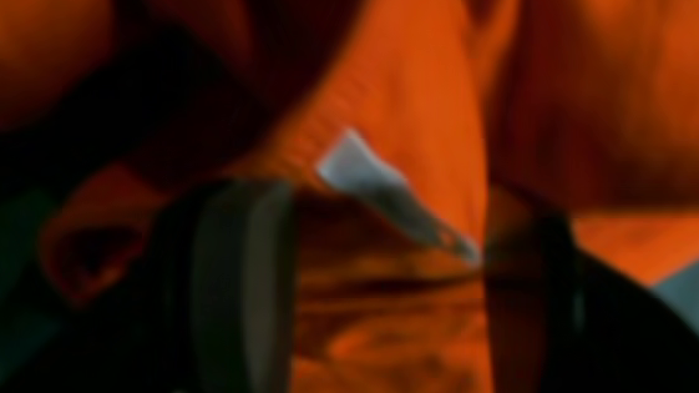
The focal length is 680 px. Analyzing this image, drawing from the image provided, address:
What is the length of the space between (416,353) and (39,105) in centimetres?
10.7

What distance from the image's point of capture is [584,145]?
12.7 centimetres

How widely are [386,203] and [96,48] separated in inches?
3.38

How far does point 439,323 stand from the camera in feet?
0.524

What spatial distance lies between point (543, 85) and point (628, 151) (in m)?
0.021

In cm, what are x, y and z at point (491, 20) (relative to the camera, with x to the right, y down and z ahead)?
(2.8, -3.4, 13.5)

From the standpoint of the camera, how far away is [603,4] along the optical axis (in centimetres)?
12.9

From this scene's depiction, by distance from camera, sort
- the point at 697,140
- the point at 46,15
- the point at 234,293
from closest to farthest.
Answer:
1. the point at 234,293
2. the point at 697,140
3. the point at 46,15

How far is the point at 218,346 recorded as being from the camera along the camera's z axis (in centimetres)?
8.1

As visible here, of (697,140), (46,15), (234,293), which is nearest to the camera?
(234,293)

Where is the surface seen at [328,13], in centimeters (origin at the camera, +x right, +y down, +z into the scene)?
(-0.4, -3.5, 13.7)

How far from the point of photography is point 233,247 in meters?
0.082

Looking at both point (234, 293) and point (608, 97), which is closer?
point (234, 293)

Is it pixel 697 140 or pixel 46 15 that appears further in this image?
pixel 46 15

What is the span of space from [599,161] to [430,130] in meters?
0.033

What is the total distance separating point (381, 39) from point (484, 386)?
0.302ft

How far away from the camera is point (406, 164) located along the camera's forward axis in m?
0.117

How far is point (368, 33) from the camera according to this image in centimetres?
11.3

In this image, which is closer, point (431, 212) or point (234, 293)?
point (234, 293)

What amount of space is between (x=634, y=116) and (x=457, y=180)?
1.32 inches

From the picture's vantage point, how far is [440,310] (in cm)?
15.7

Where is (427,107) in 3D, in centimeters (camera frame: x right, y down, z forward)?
(1.4, -1.5, 12.0)

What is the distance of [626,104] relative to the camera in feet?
0.404
